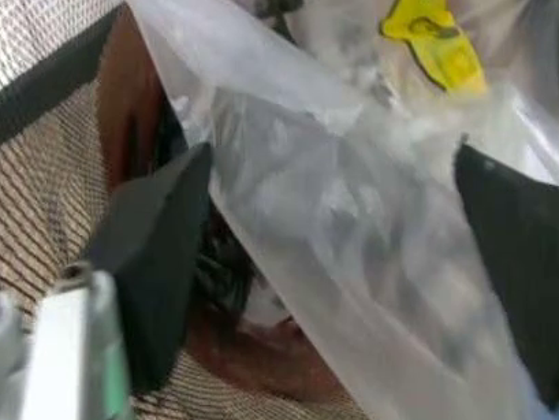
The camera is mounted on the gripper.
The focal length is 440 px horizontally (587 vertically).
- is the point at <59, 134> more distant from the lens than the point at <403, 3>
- yes
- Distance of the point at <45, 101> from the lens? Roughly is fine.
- approx. 19 in
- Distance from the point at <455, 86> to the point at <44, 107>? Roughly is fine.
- approx. 18 in
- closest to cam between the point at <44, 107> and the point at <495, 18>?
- the point at <495, 18>
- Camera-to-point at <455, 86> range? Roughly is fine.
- approx. 7 in
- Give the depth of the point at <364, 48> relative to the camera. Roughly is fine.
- approx. 7 in
